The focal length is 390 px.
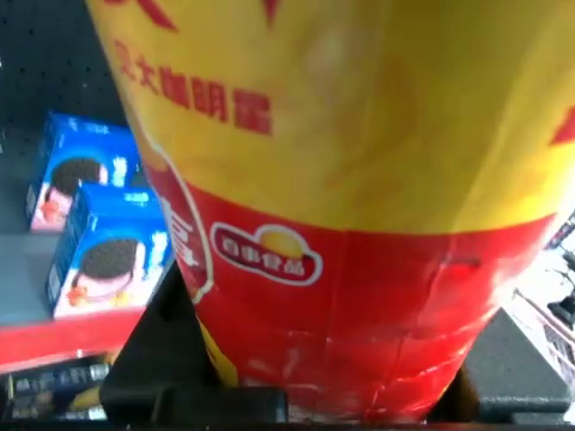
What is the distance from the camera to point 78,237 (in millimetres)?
333

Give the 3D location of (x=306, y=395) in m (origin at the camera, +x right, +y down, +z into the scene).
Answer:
(0.003, 0.033, 0.071)

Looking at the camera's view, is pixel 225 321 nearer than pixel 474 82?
No

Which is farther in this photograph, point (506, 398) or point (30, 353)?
point (30, 353)

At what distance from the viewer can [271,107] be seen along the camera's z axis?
0.04 m

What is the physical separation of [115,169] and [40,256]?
124 millimetres

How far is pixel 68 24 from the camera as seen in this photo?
18.29 inches

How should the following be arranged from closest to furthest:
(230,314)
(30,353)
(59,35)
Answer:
(230,314), (30,353), (59,35)

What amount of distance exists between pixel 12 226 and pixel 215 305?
468mm

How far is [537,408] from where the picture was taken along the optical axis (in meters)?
0.07

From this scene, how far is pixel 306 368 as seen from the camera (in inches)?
2.57

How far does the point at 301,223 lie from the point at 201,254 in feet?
0.06

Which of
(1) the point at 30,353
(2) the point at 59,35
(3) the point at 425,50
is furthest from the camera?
(2) the point at 59,35

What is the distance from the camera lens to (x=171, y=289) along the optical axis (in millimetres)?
92

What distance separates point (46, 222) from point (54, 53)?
21.1 cm

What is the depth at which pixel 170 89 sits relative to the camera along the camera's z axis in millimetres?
43

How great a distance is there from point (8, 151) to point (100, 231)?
28.8 cm

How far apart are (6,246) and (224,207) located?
45.9 cm

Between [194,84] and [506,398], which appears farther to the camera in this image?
[506,398]

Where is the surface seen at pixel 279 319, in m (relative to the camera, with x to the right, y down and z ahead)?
(-0.001, 0.016, 0.059)

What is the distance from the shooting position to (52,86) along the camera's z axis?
0.49 meters

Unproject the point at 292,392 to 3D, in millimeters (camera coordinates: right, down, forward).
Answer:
(1, 32, 71)

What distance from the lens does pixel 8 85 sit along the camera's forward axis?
0.47m
